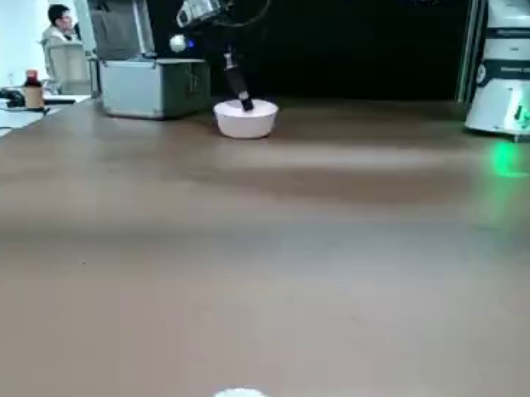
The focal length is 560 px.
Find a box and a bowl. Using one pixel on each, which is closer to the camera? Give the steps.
Box: at (145, 85), depth ~ 123.8 cm
Bowl: at (237, 124), depth ~ 104.9 cm
Comparison: 104.9 < 123.8
Answer: bowl
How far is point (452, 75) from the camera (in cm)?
177.2
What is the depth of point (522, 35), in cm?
109.0
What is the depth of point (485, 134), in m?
1.147
